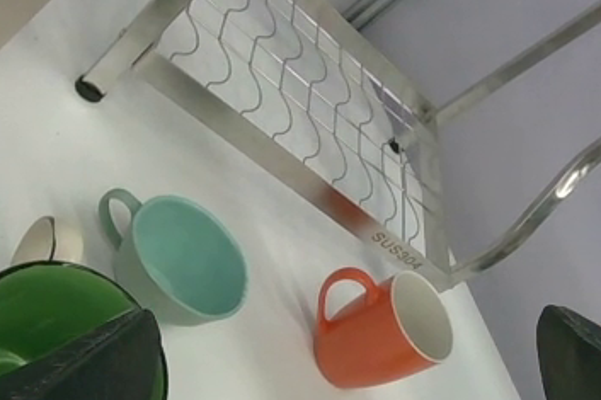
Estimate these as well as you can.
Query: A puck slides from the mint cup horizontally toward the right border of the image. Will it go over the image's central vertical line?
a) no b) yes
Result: b
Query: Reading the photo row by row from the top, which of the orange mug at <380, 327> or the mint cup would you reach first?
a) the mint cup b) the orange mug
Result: a
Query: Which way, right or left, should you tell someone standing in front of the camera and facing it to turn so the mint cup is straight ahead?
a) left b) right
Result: b
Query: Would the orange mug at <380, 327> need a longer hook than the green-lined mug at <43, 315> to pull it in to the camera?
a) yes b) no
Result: a
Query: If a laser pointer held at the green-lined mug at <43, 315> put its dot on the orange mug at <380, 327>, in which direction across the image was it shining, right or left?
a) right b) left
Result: a
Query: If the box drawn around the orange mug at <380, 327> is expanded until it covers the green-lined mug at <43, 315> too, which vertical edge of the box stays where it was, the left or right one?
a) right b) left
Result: a
